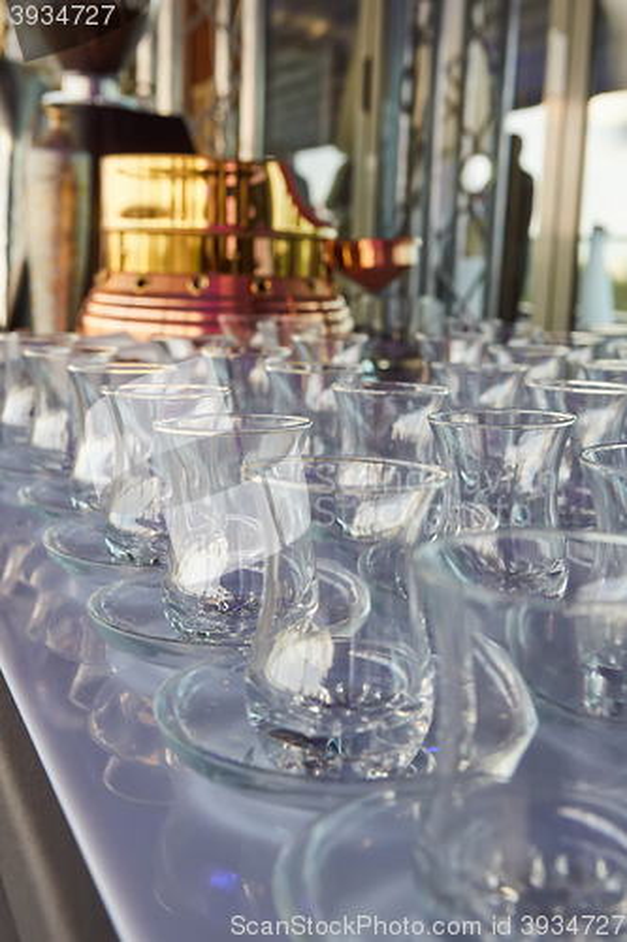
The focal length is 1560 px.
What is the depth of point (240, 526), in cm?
53.8
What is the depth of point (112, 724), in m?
0.487
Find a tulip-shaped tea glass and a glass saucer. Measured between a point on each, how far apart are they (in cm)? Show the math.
Tulip-shaped tea glass: pixel (345, 643), depth ≈ 46.5 cm
Glass saucer: pixel (247, 763), depth ≈ 44.1 cm
Difference across the image ≈ 4.2 cm
Depth difference = 46.5 − 44.1 = 2.4 cm
Distance = √(difference across the image² + depth difference²) = √(4.2² + 2.4²) = 4.8 cm
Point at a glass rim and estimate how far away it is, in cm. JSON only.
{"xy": [358, 460], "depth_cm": 50.2}
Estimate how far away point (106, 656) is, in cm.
54.3
